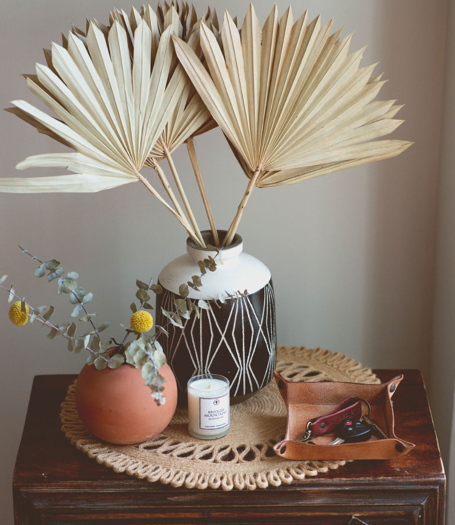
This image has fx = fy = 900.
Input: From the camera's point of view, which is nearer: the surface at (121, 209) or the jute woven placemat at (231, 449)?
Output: jute woven placemat at (231, 449)
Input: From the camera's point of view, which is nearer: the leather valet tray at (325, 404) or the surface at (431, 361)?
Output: leather valet tray at (325, 404)
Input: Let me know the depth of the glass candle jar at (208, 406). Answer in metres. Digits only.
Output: 1.14
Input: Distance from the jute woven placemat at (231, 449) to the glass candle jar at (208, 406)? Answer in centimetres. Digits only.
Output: 6
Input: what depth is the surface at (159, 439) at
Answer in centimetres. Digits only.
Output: 116
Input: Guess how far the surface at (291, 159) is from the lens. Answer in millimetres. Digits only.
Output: 1124
